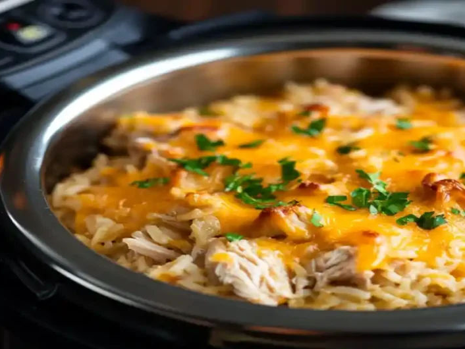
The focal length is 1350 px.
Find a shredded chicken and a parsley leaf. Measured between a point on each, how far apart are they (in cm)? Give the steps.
Shredded chicken: at (248, 271), depth ≈ 45.1 cm
Parsley leaf: at (423, 220), depth ≈ 47.8 cm
Gap in the image plane ≈ 6.3 cm
Depth gap = 47.8 - 45.1 = 2.7 cm
Total distance = sqrt(gap in the image plane^2 + depth gap^2) = sqrt(6.3^2 + 2.7^2) = 6.9 cm
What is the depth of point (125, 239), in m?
0.480
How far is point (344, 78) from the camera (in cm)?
62.5
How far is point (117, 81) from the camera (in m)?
0.564
